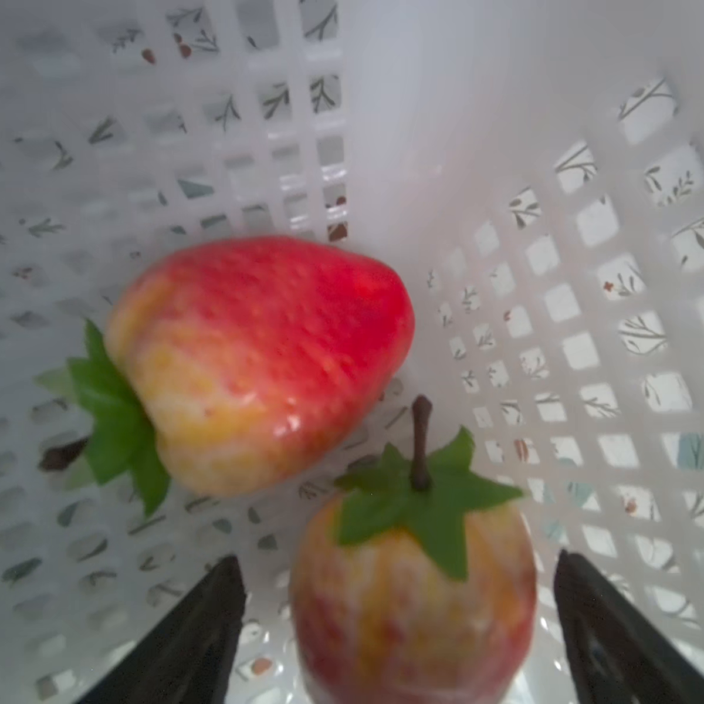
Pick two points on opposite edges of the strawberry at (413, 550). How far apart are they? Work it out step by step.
Real size ≈ 5.0 cm
Edges: (299, 550), (532, 550)
Size in the image = 532 − 299 = 233 px
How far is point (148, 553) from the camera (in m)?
0.115
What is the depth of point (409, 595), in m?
0.073
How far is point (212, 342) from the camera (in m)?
0.077
